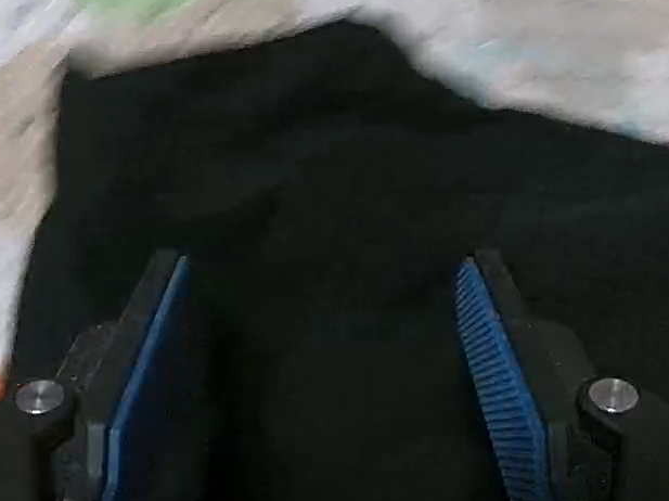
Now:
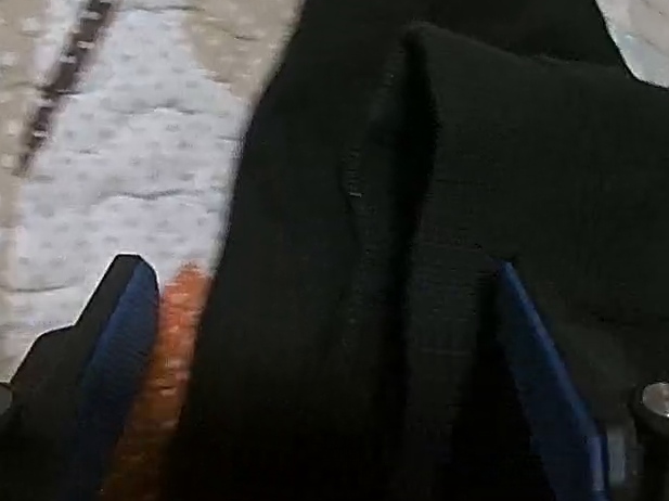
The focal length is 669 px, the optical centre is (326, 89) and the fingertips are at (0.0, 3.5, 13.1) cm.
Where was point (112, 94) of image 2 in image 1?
out of view
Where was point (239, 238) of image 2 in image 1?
[31, 336]
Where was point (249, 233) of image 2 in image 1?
[60, 324]
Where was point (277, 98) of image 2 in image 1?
[54, 218]
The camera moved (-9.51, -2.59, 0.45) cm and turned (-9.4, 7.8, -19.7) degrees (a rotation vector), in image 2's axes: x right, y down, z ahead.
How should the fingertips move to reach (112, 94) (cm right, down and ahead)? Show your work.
In image 1: out of view, so can't triangulate
Depth ≈ 14.7 cm
Right of the camera ≈ -4.9 cm
Down from the camera ≈ 0.1 cm
From the fingertips = (right, down, depth) − fingertips = (-4.9, 0.1, 14.7) − (0.0, 3.5, 13.1) = (-4.9, -3.4, 1.6) cm
Between the fingers? no
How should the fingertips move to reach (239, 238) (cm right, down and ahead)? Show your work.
In image 1: (31, 336)
Lens distortion: too large to triangulate
Depth ≈ 14.3 cm
Right of the camera = (x − centre x) × depth ÷ focal length = (239 − 326) × 14.3 ÷ 669 = -1.9 cm
Down from the camera = (y − centre y) × depth ÷ focal length = (238 − 89) × 14.3 ÷ 669 = 3.2 cm
From the fingertips = (right, down, depth) − fingertips = (-1.9, 3.2, 14.3) − (0.0, 3.5, 13.1) = (-1.9, -0.3, 1.2) cm
Between the fingers? maybe
